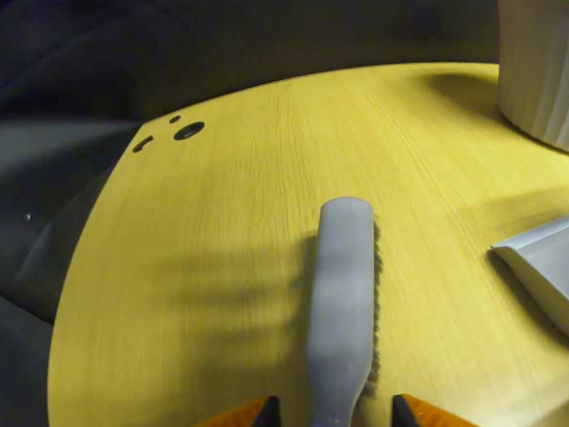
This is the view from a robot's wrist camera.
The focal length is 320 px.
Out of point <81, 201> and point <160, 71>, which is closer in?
Point <160, 71> is in front.
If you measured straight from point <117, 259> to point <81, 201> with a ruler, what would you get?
~370 mm
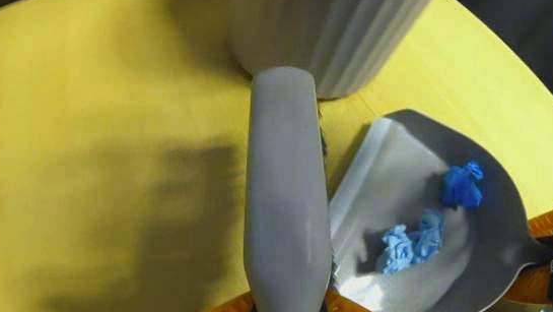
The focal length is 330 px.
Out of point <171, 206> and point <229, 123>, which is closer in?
Point <171, 206> is in front.
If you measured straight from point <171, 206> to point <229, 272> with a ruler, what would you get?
~68 mm
